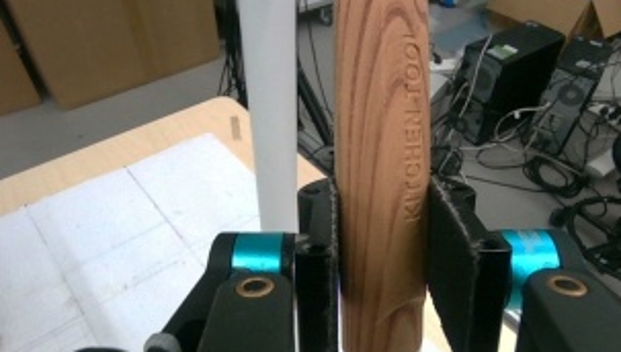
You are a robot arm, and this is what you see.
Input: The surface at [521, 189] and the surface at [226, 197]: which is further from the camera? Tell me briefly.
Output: Farther: the surface at [521, 189]
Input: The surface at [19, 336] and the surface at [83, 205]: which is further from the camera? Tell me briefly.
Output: Farther: the surface at [83, 205]
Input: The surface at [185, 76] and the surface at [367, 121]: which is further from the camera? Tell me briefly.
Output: Farther: the surface at [185, 76]
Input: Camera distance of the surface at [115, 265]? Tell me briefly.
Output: Roughly 508 mm.
